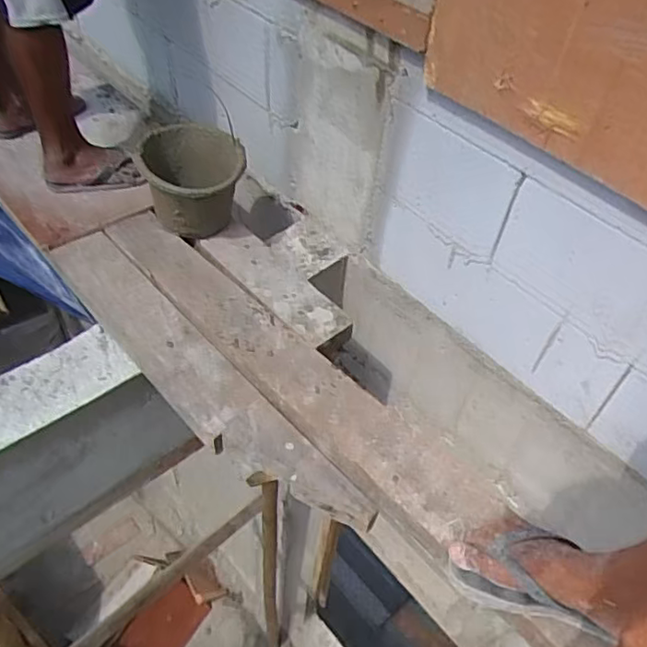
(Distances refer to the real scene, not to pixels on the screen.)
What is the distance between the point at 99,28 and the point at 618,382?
1.498 m

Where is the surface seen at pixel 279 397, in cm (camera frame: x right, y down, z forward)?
(-7.2, 12.1, 100.7)

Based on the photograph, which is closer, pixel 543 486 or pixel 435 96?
pixel 435 96

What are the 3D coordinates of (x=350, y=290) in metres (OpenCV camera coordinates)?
(0.063, -0.076, 1.423)

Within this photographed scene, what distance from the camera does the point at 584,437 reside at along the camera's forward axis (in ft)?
3.616

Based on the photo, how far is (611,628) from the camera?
0.721 metres

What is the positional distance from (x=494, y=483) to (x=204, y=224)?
827 millimetres

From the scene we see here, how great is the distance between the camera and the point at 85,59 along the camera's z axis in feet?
6.034

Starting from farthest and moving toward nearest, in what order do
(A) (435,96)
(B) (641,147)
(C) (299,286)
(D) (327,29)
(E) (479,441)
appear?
(E) (479,441) > (C) (299,286) > (D) (327,29) > (A) (435,96) > (B) (641,147)

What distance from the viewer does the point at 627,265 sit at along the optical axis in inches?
35.24

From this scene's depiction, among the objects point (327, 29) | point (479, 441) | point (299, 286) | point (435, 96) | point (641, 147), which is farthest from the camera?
point (479, 441)

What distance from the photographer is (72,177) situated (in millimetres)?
1307

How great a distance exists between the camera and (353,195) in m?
1.267

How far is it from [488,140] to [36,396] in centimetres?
87.1

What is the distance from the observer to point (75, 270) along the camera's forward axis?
3.910 feet

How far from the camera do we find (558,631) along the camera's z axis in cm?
74.7

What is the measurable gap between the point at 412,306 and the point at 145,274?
544mm

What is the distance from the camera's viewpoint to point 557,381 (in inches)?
42.71

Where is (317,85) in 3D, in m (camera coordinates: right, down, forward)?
(-0.012, -0.459, 1.188)

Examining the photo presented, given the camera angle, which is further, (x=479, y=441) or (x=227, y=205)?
(x=479, y=441)

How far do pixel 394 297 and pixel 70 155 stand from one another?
0.742 meters

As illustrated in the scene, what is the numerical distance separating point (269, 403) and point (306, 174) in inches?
22.35
